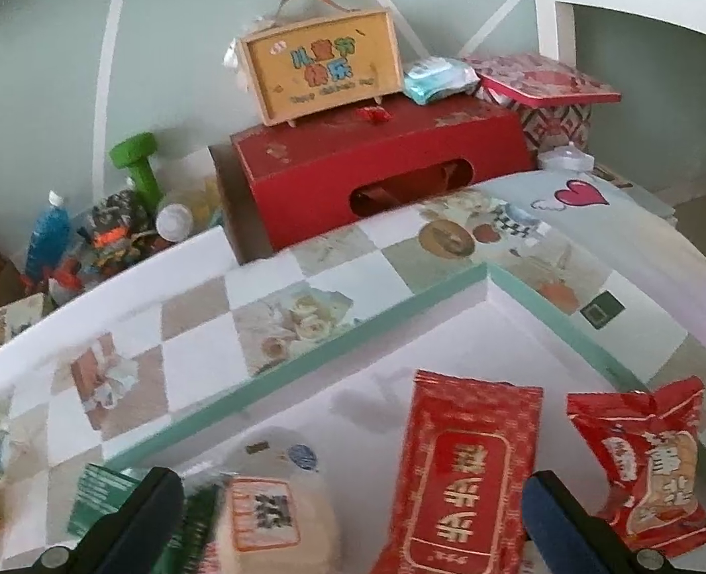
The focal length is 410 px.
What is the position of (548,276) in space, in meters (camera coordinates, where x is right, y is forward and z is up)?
(0.134, 0.259, 0.011)

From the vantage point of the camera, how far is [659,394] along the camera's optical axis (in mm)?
133

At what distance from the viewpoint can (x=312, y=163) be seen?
0.406 m

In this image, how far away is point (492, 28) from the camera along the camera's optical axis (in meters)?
0.609

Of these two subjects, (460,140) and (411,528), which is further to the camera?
(460,140)

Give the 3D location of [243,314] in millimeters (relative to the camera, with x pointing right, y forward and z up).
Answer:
(-81, 296, -19)

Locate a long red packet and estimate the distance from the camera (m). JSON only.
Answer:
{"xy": [455, 508], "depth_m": 0.131}

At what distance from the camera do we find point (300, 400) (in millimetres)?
230

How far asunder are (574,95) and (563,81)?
56mm

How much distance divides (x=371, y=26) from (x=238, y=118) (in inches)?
9.53

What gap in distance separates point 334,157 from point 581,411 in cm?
34.5

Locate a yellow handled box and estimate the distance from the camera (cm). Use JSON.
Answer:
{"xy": [322, 66], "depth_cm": 48.8}

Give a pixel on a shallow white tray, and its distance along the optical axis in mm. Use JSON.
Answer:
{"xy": [289, 368], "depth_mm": 220}

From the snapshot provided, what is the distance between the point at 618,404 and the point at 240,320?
0.249m

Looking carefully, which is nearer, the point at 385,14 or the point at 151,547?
the point at 151,547

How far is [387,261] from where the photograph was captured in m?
0.310

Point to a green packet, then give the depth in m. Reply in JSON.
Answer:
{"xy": [110, 491], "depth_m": 0.146}

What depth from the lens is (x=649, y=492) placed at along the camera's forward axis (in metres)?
0.103

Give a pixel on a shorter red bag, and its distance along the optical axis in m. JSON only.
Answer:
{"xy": [647, 474], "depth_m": 0.106}

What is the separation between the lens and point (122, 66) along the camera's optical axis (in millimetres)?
466

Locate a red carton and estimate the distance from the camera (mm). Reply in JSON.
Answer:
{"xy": [382, 175], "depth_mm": 428}

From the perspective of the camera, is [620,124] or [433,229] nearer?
[433,229]

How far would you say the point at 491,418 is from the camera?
15.9cm
